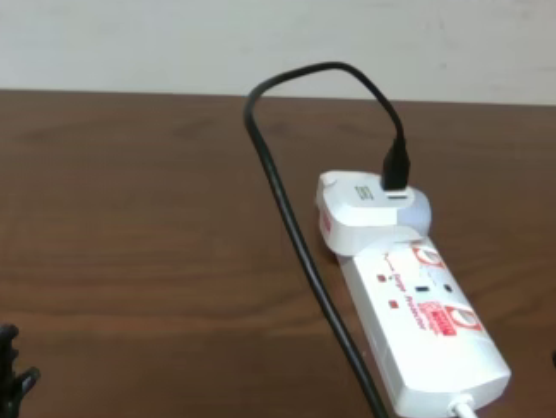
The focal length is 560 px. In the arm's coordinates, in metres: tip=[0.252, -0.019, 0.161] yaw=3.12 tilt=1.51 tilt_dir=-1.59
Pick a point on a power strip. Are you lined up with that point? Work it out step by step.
Power strip: pixel (421, 314)
Where the gripper would land if it went straight down: below the image
Gap right in the image ≈ 0.090 m
Gap up in the image ≈ 0.171 m
Image right, in the arm's axes = (cos(yaw), sin(yaw)) = (cos(3.12), sin(3.12)) = (-1.000, 0.022)
Image up, in the arm's axes = (-sin(yaw), cos(yaw)) = (-0.022, -1.000)
Move = gap right × image right + gap up × image up = 0.090 × (-1.000, 0.022) + 0.171 × (-0.022, -1.000) = (-0.094, -0.169) m
New position = tip + move = (0.252, -0.019) + (-0.094, -0.169) = (0.158, -0.188) m
Length of the move = √((-0.094)² + (-0.169)²) = 0.193 m
Lined up (within 0.02 m)? 0.193 ≥ 0.02, so no
